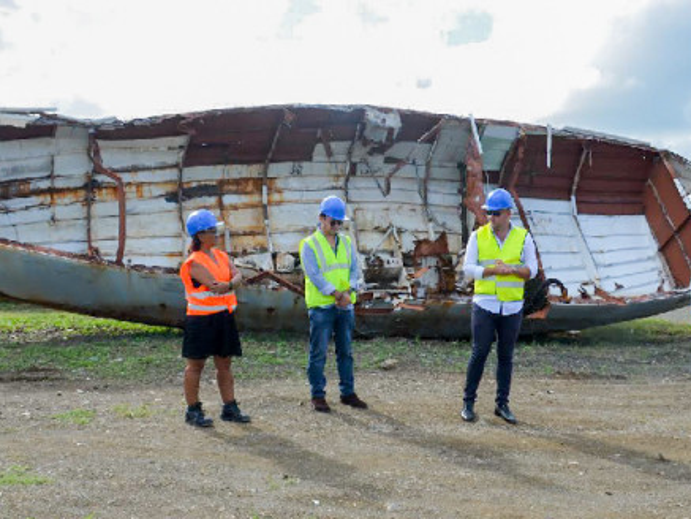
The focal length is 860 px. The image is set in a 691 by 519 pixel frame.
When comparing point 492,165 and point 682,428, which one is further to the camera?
point 492,165

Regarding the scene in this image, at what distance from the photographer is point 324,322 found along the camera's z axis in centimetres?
604

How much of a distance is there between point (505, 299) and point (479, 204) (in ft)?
13.9

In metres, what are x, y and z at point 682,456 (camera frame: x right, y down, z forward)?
(1.95, 1.14, 4.87)

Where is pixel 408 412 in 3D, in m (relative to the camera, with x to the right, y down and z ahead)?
(0.44, 1.07, 5.98)

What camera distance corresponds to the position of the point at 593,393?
6.95 meters

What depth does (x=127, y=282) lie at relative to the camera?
895 cm

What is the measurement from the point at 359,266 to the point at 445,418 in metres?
4.38

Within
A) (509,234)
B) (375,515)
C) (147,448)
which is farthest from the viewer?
(509,234)

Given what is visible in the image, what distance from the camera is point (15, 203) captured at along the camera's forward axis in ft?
32.2

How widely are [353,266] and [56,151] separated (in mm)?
5063

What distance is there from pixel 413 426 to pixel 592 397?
1919mm

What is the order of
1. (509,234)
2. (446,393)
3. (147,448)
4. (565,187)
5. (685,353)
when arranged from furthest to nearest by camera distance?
1. (565,187)
2. (685,353)
3. (446,393)
4. (509,234)
5. (147,448)

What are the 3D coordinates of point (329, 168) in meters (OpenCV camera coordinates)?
(-0.19, -1.11, 10.53)

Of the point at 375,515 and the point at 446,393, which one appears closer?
the point at 375,515

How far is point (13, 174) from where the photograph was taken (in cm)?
984

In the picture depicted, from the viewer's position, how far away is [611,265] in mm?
11544

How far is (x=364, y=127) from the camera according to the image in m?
10.2

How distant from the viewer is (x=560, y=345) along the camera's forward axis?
989 centimetres

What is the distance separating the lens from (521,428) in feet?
18.2

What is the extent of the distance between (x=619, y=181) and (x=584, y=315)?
321cm

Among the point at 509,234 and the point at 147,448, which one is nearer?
the point at 147,448

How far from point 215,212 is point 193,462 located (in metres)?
5.90
